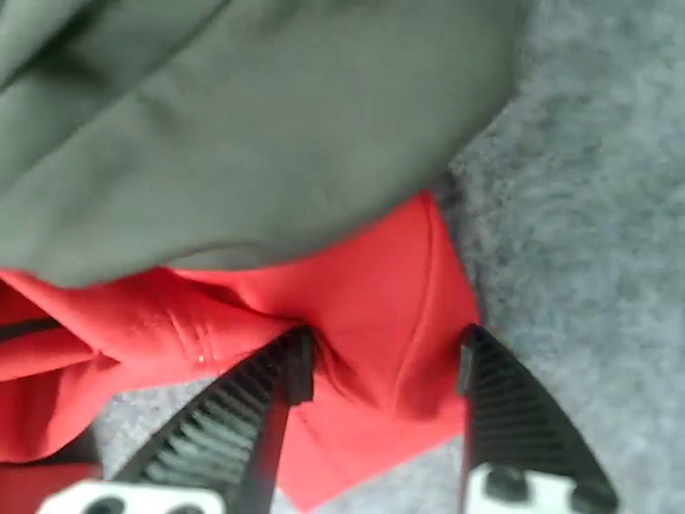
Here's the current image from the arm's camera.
<question>delta depth point (x=348, y=497) vs point (x=146, y=253)?
A: 3.7 in
B: 2.0 in</question>
<answer>B</answer>
<question>From where the camera stands, is the olive shirt near (x=267, y=129) or the red shirt near (x=365, y=290) closer?
A: the red shirt
B: the olive shirt</question>
<answer>B</answer>
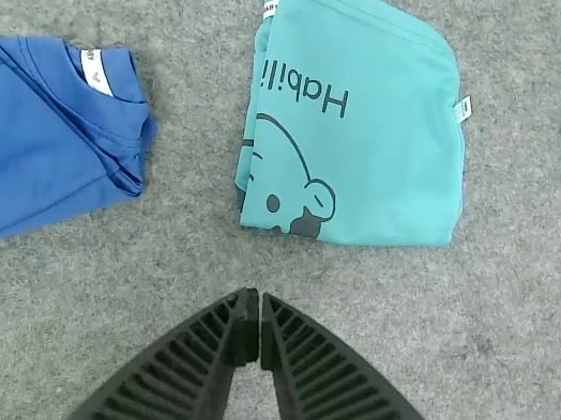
<question>From where the camera stands, is the teal shirt near (x=357, y=127) or point (x=51, y=407) closer?
A: the teal shirt near (x=357, y=127)
B: point (x=51, y=407)</question>
<answer>B</answer>
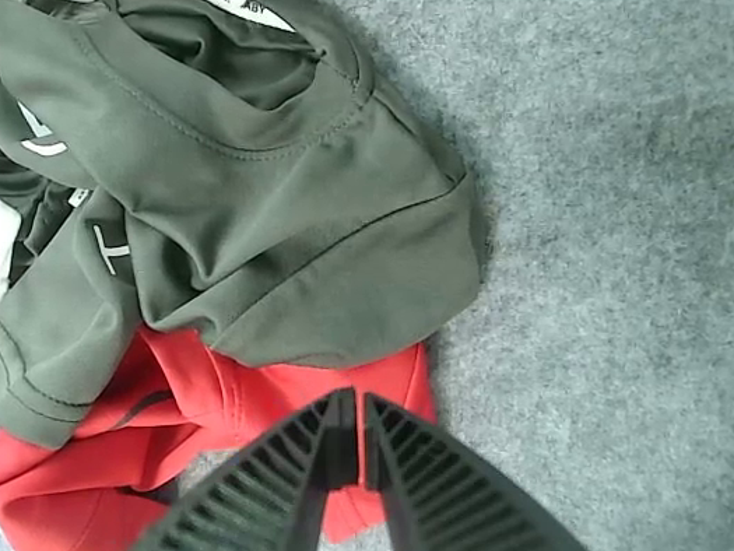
<question>From where the camera stands, is the red shirt near (x=132, y=452) or point (x=401, y=487) closer?
A: the red shirt near (x=132, y=452)
B: point (x=401, y=487)</question>
<answer>B</answer>
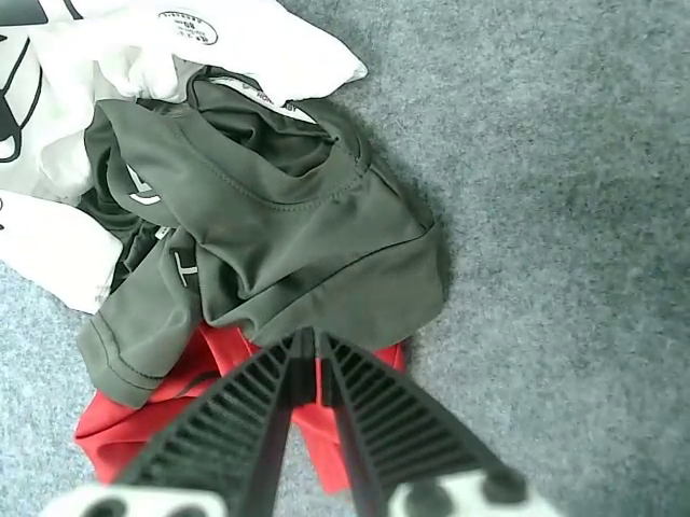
<question>From where the camera stands, is point (x=109, y=385) or point (x=67, y=295) closer?
A: point (x=109, y=385)
B: point (x=67, y=295)</question>
<answer>A</answer>
